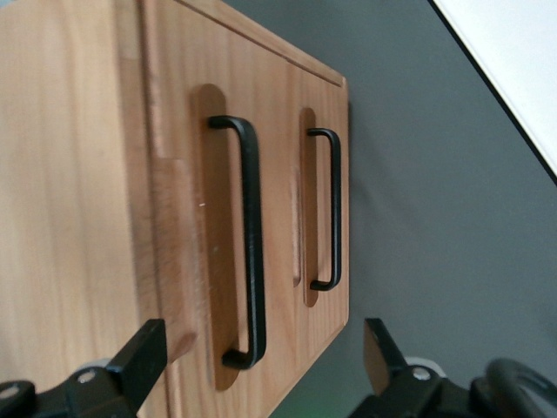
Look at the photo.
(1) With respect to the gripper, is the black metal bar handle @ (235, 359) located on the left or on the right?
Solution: left
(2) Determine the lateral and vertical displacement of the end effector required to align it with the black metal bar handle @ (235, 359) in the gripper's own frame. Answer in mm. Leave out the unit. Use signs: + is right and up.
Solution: -22, -57
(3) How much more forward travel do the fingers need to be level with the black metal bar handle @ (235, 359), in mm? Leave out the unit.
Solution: 64
